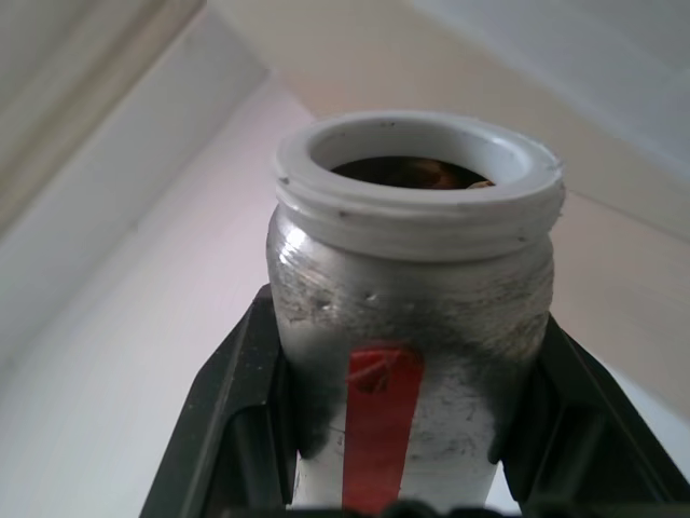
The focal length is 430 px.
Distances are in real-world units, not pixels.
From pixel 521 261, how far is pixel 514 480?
41 millimetres

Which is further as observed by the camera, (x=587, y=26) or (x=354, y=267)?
(x=587, y=26)

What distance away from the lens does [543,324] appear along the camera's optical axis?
0.064 metres

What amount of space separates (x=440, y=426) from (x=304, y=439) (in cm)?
2.4

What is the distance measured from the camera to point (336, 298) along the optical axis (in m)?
0.056

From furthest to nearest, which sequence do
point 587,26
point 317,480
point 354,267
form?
point 587,26, point 317,480, point 354,267

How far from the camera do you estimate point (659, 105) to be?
0.130 metres

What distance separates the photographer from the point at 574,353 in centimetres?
6.8

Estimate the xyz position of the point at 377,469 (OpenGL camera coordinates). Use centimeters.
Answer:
(0.5, -3.4, -6.8)

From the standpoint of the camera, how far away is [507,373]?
0.202 feet

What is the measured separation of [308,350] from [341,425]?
14 millimetres

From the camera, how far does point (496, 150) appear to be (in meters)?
0.065

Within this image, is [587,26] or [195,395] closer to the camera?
[195,395]

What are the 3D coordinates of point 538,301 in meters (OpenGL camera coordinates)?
(0.028, -0.006, -0.060)

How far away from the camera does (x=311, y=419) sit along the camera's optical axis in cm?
6.8

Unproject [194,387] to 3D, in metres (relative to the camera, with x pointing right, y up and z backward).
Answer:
(-0.022, -0.019, -0.063)

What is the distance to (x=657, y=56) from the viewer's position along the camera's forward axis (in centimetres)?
11.7

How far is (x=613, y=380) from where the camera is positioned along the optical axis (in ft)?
0.214

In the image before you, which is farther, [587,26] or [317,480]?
[587,26]

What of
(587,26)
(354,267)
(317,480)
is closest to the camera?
(354,267)

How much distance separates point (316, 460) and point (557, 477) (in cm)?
3.9

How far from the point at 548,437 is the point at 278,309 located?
0.046 metres
